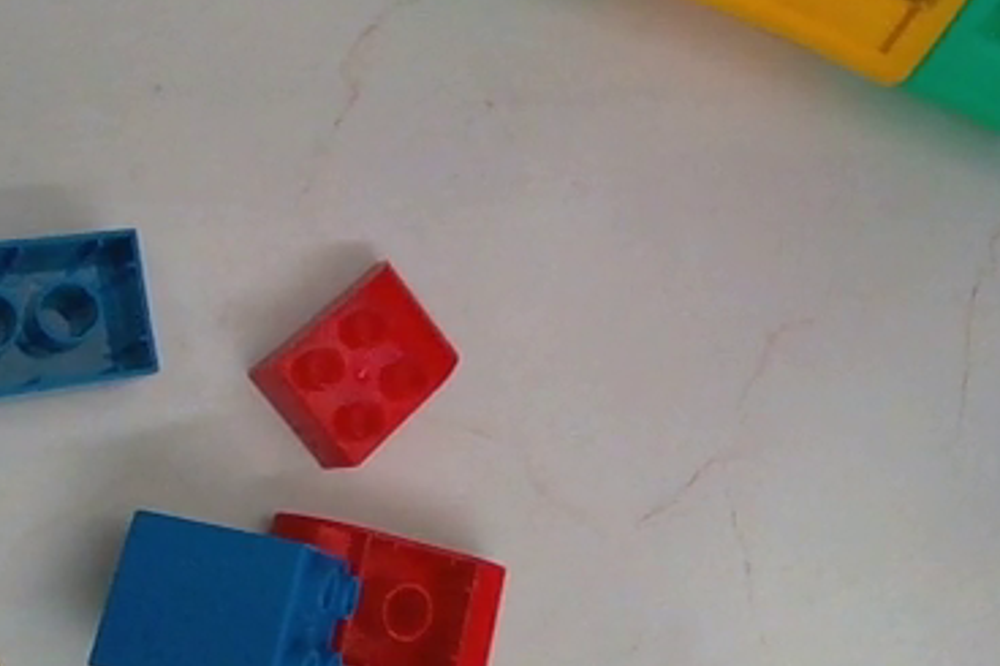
**Question:** Can you confirm whether one of the loose legos is narrower than 2 cm?
**Answer:** no

**Question:** For reaching the loose legos, does the red brick at pixel x=422, y=610 go up or down in the picture?
**Answer:** up

